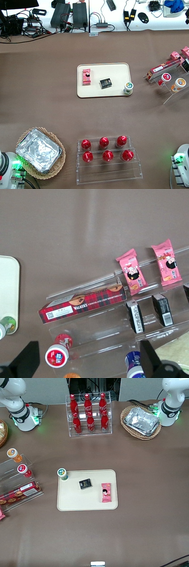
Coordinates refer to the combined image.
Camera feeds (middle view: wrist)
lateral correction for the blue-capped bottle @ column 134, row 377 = right
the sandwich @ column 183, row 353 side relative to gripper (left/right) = right
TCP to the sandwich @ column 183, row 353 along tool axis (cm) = 20.3
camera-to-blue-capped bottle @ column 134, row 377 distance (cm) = 35.3
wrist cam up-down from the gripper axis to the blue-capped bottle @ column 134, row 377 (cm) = down 16.6
